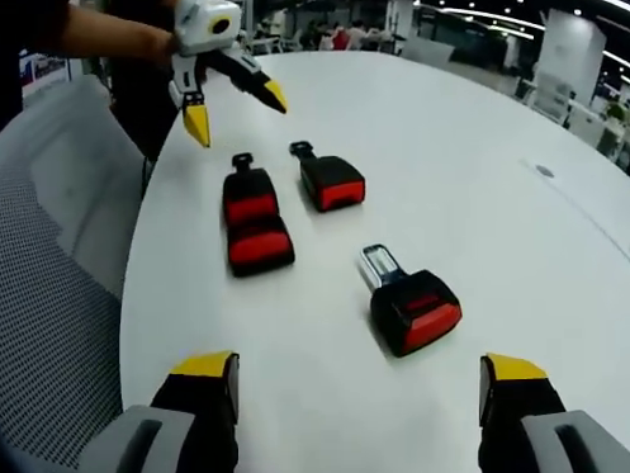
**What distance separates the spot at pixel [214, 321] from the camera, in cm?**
approximately 18.3 cm

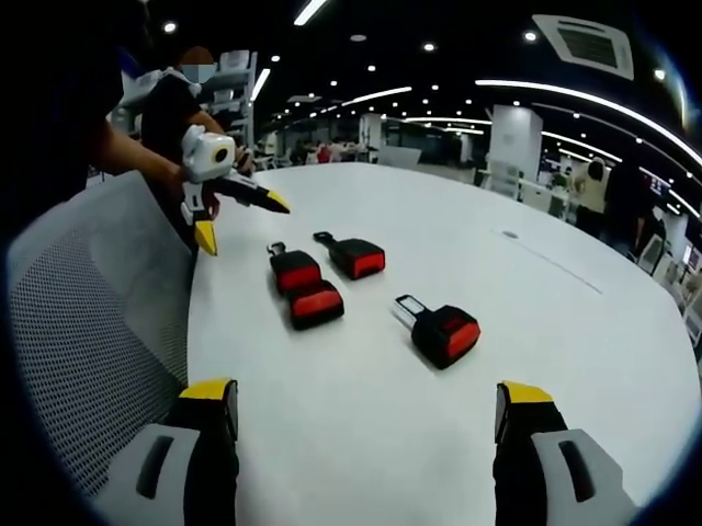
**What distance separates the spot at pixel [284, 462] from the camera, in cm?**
approximately 10.7 cm

